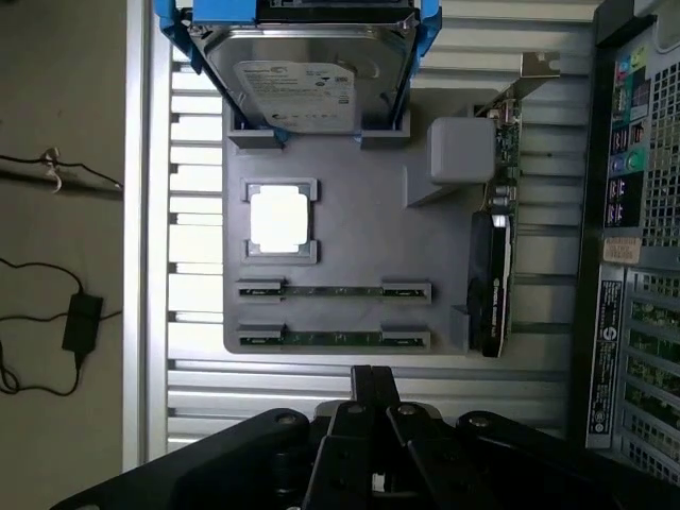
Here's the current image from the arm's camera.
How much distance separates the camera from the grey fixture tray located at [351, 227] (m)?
0.323 meters
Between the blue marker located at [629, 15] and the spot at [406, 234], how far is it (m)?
Can't see any blue marker
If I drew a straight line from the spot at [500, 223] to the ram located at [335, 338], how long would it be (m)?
0.145 meters
